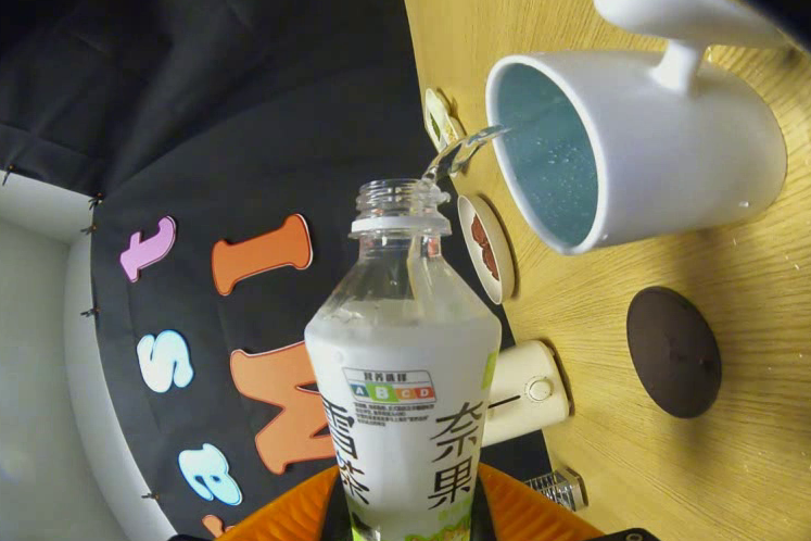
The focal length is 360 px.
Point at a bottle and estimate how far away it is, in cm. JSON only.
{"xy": [406, 389], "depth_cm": 8.5}
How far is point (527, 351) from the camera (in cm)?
39.2
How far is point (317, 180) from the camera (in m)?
0.786
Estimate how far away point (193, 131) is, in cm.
86.9
